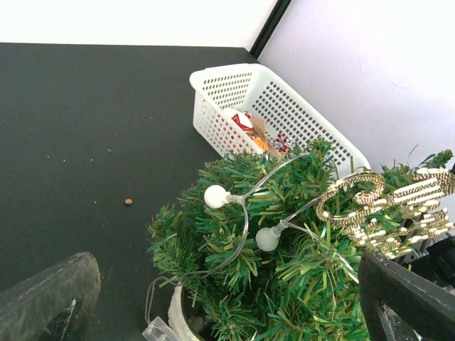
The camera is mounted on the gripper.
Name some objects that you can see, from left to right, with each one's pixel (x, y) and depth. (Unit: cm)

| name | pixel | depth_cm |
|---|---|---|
| white pot | [178, 322] | 28.7 |
| white plastic basket | [254, 88] | 67.1 |
| red berry decoration | [283, 142] | 64.6 |
| green artificial christmas tree | [306, 288] | 15.2 |

